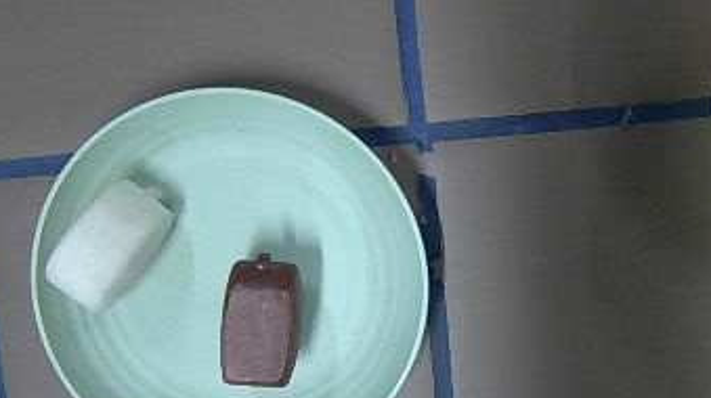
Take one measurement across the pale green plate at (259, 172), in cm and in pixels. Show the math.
Physical span ≈ 19.8 cm
Edge pixels: (32, 282), (426, 282)
Span in pixels = 426 - 32 = 394 px
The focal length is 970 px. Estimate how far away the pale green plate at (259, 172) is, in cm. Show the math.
Depth = focal length × physical span / span in pixels = 970 × 19.8 / 394 = 48.7 cm
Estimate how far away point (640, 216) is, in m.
0.50
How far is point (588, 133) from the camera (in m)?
0.49
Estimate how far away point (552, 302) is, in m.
0.51
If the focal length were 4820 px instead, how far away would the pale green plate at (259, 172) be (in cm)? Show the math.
Depth = focal length × physical span / span in pixels = 4820 × 19.8 / 394 = 242.2 cm
